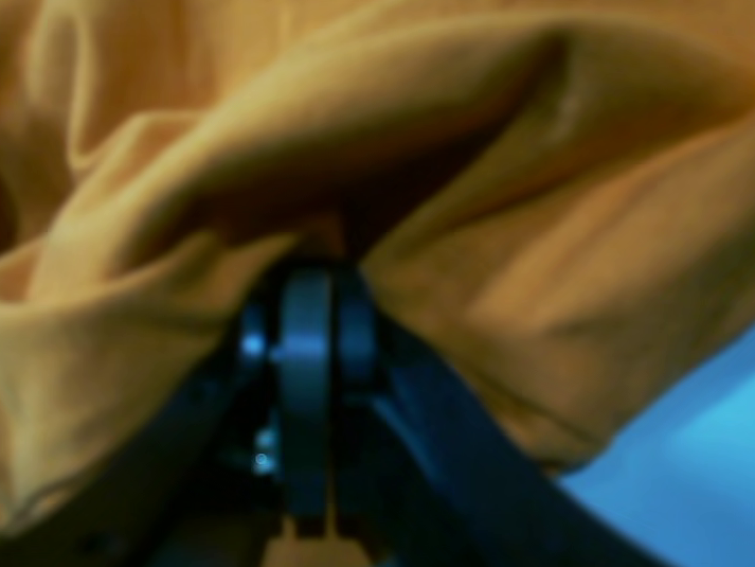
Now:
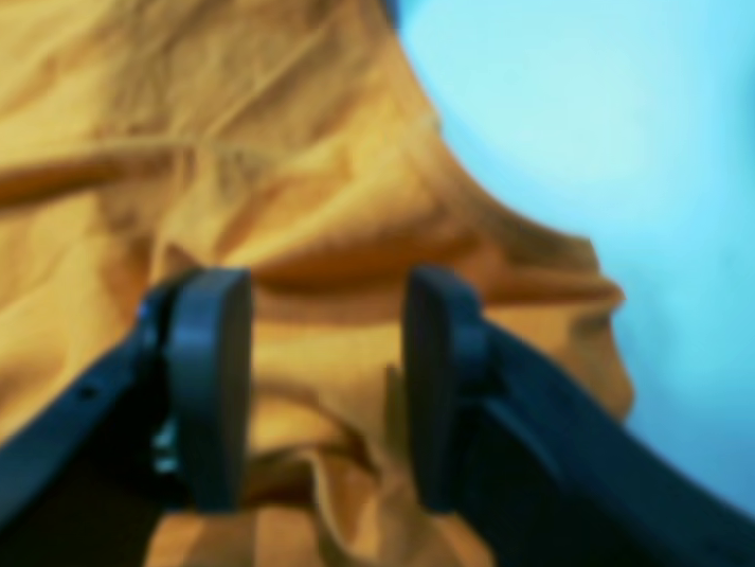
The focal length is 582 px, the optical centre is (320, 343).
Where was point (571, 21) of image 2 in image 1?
out of view
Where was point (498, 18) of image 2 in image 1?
out of view
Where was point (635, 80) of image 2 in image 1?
out of view
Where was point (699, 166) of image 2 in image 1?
out of view
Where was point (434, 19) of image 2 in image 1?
out of view
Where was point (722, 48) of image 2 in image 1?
out of view
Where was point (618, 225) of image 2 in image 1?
out of view
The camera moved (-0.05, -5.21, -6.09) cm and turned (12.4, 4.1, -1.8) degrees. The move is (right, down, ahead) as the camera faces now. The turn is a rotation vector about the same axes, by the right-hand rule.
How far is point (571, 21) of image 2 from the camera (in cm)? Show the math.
Same point in image 1: out of view, so can't triangulate
Depth ≈ 17.8 cm
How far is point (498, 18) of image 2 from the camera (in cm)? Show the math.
Same point in image 1: out of view, so can't triangulate
Depth ≈ 18.2 cm
